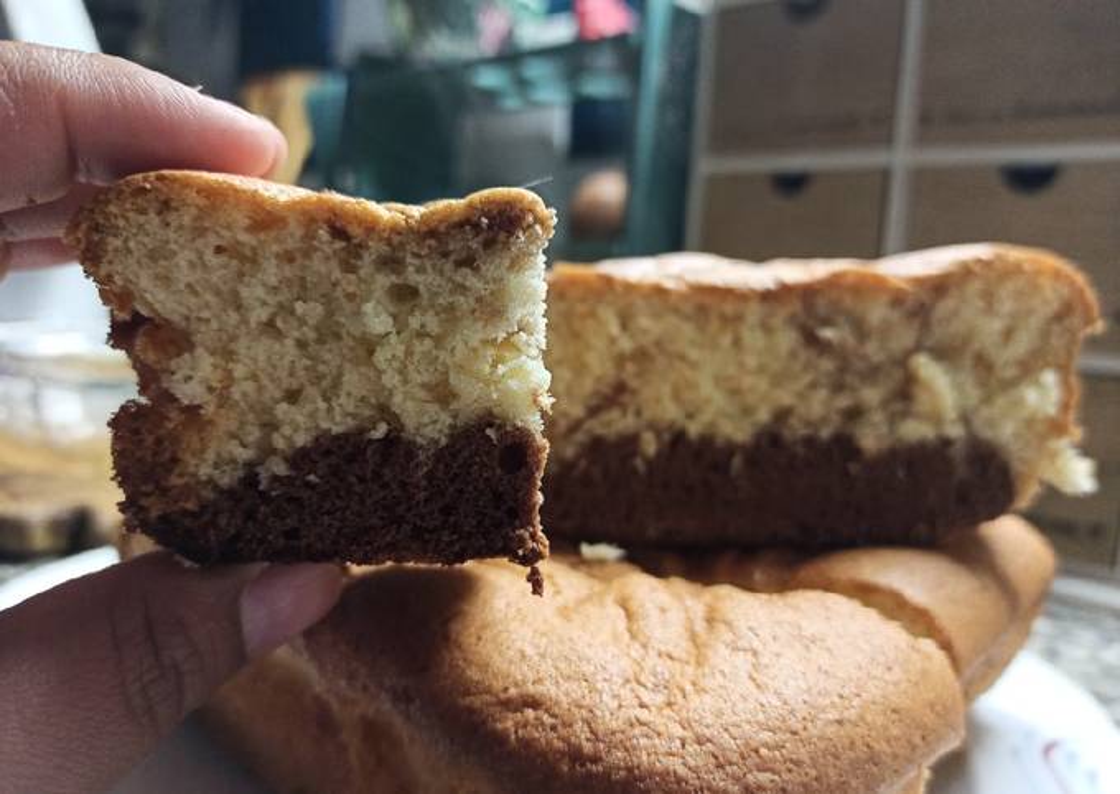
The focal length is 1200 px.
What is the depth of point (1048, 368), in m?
0.186
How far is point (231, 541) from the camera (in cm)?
14.3
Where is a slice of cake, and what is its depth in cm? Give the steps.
Position in the image: (812, 394)
Opposite edges: (550, 419), (1074, 374)
Size in the image = sqrt((1074 - 550)**2 + (419 - 374)**2) = 526 px
True size ~ 8.0 cm
Depth = focal length * true size / size in the image = 1200 * 8.0 / 526 = 18.3 cm
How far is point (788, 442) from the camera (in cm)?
18.3
